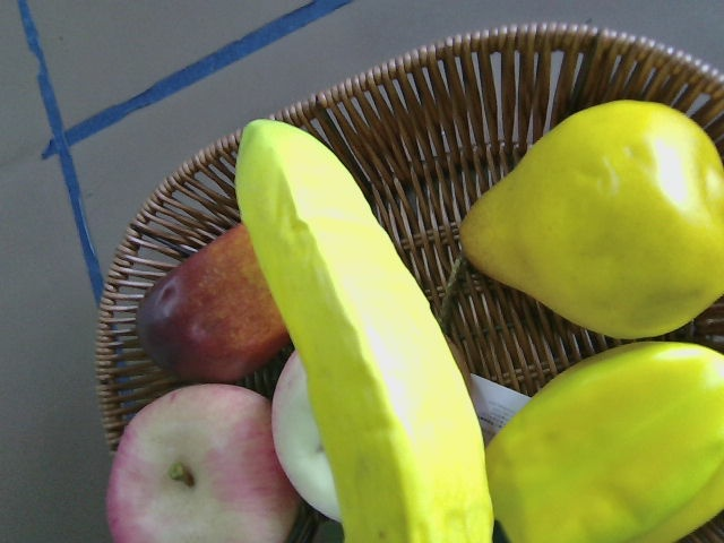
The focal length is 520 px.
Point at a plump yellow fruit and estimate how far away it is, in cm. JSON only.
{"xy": [396, 417], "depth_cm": 10.2}
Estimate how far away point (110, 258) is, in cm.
31.2
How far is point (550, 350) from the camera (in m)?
0.228
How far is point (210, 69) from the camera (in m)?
0.283
